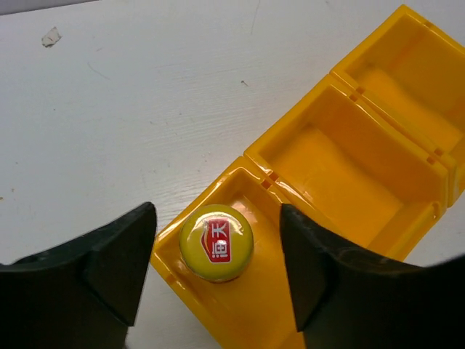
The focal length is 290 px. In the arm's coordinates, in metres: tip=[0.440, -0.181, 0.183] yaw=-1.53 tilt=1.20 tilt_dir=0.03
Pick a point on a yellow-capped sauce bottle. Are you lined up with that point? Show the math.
Yellow-capped sauce bottle: at (215, 236)
Going straight down, the gripper lands at: (216, 209)
Error right in the picture ≈ 0.000 m
Error up in the picture ≈ -0.016 m
Picture right, in the arm's axes = (cos(yaw), sin(yaw)) = (cos(-1.53), sin(-1.53)) = (0.041, -0.999)
Picture up, in the arm's axes = (-sin(yaw), cos(yaw)) = (0.999, 0.041)
Move = error right × picture right + error up × picture up = 0.000 × (0.041, -0.999) + (-0.016) × (0.999, 0.041) = (-0.016, -0.001) m
Goal = tip + move = (0.440, -0.181) + (-0.016, -0.001) = (0.424, -0.182) m
Distance to move = √((-0.016)² + (-0.001)²) = 0.016 m
Lined up (within 0.02 m)? 0.016 < 0.02, so yes
